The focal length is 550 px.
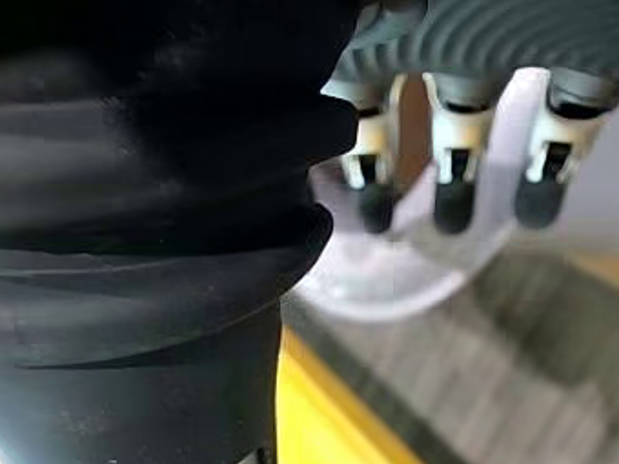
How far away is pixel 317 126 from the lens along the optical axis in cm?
6.7

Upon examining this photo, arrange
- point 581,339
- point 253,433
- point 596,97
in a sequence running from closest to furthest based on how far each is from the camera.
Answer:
point 253,433
point 596,97
point 581,339

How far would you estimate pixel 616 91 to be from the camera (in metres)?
0.122

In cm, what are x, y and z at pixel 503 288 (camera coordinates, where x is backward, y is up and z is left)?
(-65.9, -6.9, -24.1)

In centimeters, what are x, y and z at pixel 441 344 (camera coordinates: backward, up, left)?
(-70.5, -14.9, -17.5)

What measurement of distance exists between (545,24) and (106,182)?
79 millimetres

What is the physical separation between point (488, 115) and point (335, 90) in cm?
5.2

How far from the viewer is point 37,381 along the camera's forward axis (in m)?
0.065

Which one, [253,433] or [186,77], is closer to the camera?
[186,77]

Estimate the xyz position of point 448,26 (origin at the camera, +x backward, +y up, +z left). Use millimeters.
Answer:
(-94, 34, -23)

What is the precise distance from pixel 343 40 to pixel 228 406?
0.161 ft

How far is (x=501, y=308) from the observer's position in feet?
2.150

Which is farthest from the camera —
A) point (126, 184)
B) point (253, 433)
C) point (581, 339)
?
point (581, 339)

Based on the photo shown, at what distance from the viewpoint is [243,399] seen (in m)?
0.077

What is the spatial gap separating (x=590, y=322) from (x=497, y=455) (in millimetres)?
198

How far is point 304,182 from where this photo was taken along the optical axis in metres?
0.073

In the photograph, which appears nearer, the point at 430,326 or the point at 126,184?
the point at 126,184

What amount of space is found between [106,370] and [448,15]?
0.073 metres

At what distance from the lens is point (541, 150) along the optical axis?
149 millimetres

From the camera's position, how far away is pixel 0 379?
0.065 meters

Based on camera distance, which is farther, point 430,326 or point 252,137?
point 430,326

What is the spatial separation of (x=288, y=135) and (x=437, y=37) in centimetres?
4.7

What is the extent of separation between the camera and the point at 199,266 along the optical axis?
0.062 metres
